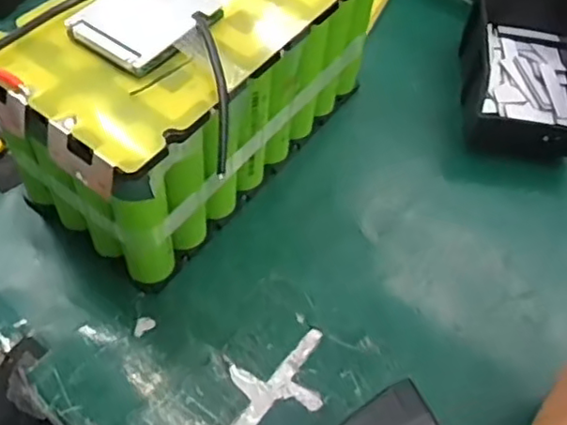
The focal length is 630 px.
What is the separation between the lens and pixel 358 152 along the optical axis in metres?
0.538

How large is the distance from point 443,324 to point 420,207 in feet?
0.341

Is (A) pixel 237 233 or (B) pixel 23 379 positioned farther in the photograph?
(A) pixel 237 233

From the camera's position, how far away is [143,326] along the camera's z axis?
17.02 inches

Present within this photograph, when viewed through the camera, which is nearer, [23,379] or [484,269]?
[23,379]

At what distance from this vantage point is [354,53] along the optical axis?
1.666 ft

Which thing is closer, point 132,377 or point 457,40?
point 132,377

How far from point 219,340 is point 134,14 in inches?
8.62

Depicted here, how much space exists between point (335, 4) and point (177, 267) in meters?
0.216

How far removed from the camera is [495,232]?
49.4cm

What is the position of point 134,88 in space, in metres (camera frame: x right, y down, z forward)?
(-0.086, -0.072, 0.360)

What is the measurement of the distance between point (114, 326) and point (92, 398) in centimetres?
4.8

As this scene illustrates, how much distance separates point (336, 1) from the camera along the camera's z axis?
1.393 feet

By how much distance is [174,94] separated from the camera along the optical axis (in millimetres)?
360

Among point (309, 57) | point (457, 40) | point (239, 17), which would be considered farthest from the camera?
point (457, 40)

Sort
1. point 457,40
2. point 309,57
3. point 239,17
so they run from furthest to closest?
1. point 457,40
2. point 309,57
3. point 239,17

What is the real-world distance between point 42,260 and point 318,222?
0.233 meters

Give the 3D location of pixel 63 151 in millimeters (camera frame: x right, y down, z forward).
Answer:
(-121, -34, 347)

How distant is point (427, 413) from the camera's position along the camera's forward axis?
33.7 cm

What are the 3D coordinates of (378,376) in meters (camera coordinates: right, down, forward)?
(0.064, 0.109, 0.425)

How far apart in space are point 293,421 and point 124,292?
144 millimetres

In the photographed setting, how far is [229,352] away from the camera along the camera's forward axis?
0.427 m

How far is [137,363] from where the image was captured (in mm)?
419
